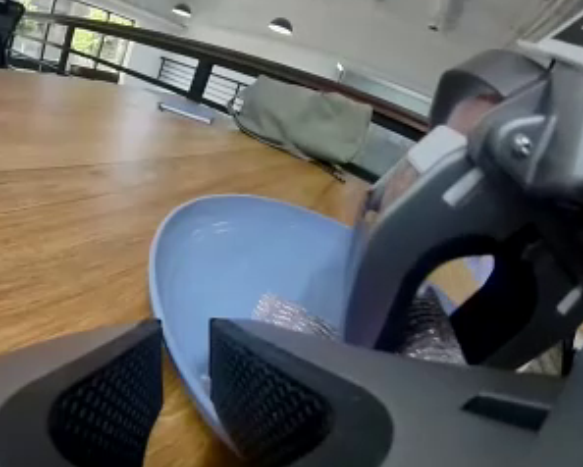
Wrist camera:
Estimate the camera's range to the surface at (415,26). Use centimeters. 471.2 centimeters
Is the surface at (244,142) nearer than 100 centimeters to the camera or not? yes
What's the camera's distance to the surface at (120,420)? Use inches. 3.2 inches
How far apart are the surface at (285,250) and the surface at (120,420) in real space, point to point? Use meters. 0.196 meters
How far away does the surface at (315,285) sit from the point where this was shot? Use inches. 9.7 inches
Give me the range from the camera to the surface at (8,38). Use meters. 1.187 meters
